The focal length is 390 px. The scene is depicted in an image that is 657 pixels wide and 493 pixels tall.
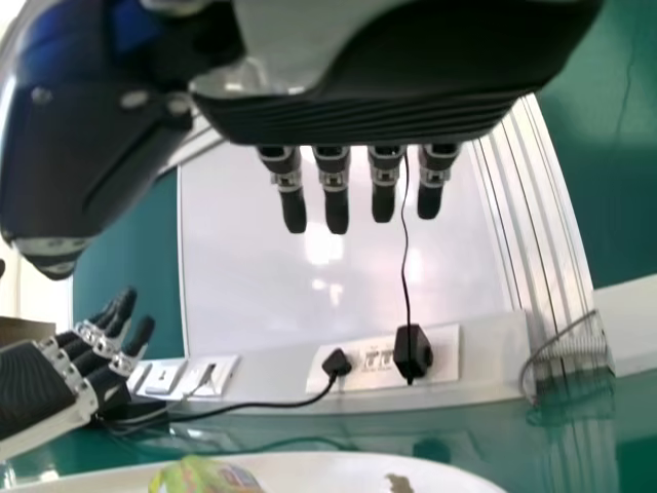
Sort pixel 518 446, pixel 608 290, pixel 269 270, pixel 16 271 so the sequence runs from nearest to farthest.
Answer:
1. pixel 518 446
2. pixel 608 290
3. pixel 269 270
4. pixel 16 271

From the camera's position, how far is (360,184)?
63.9 cm

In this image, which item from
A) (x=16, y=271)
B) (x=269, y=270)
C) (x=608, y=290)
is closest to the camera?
(x=608, y=290)

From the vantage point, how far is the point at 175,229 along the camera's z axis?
33.81 inches

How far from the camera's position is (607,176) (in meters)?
0.454

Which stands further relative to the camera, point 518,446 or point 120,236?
point 120,236

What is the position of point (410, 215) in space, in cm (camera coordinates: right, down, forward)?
(9.2, -4.9, 59.1)

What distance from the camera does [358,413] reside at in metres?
0.471

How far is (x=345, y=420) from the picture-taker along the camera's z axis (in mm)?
445

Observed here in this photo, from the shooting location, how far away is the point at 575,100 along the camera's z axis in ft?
1.591

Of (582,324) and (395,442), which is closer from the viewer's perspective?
(395,442)

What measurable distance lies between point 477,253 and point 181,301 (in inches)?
25.12

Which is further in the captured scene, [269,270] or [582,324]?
[269,270]

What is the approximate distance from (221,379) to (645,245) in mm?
687

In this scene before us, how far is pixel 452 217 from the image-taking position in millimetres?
559

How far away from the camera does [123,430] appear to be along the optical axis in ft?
1.549

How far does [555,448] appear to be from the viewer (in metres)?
0.217

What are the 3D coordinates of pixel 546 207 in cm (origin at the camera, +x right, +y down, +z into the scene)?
(27.2, -5.3, 49.6)

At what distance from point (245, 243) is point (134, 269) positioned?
0.418m

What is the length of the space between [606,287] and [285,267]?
512mm

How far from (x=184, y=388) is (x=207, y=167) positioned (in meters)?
0.476

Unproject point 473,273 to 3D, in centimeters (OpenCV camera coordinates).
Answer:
(17.5, 3.9, 53.2)

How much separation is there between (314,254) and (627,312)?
1.576 feet
